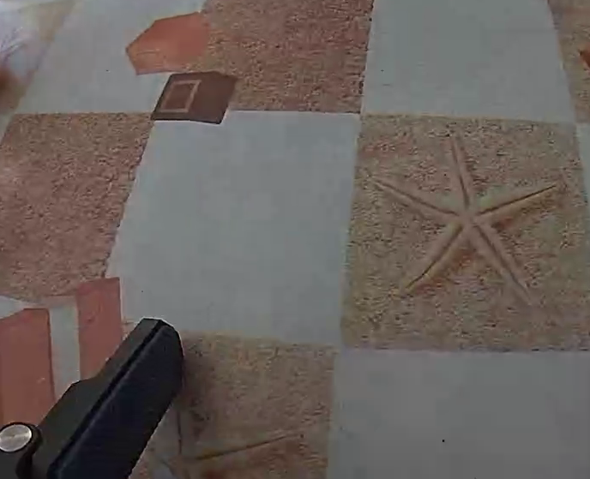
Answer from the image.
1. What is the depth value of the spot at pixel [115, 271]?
5.3 inches.
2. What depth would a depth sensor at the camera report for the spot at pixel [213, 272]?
5.1 inches.
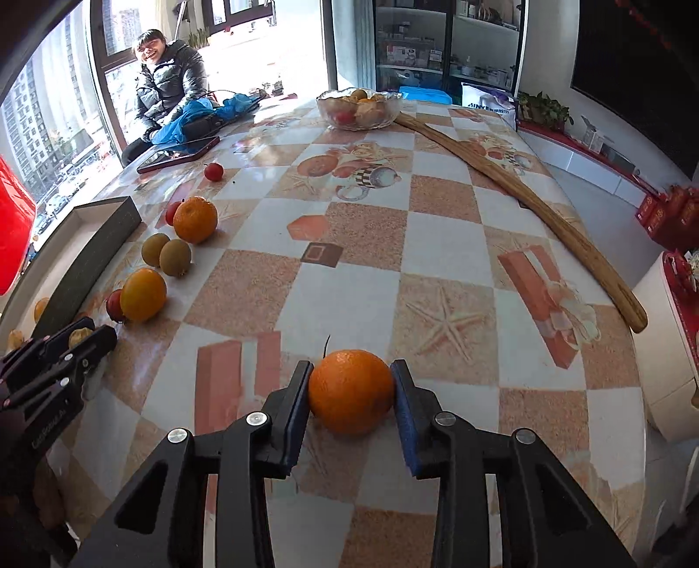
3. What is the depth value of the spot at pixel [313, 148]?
11.1 inches.
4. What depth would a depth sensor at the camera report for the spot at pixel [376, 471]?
3.9 inches.
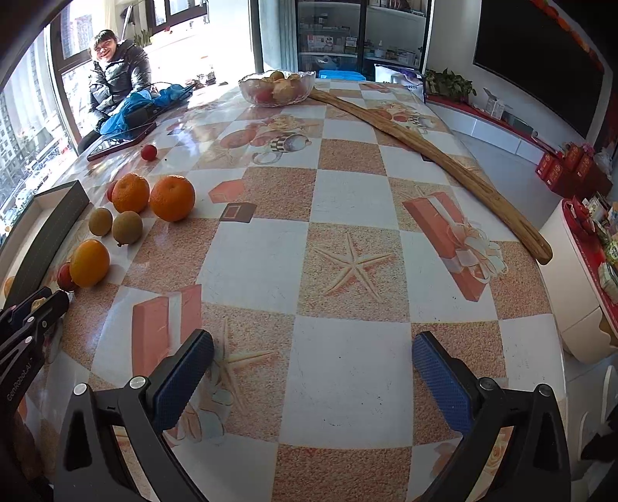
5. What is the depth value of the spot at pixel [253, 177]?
7.4 inches.
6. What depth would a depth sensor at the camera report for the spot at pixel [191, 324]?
4.5 inches.
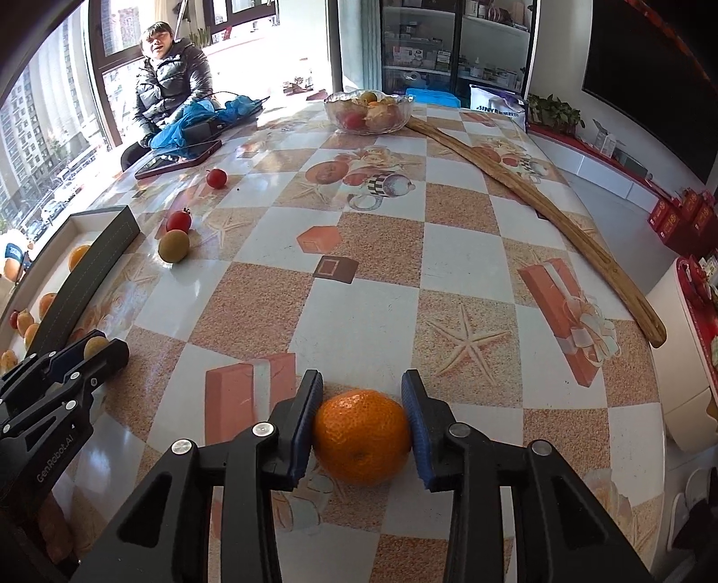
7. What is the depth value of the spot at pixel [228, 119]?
14.7 inches.
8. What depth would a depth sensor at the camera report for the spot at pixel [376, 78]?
44.9 inches.
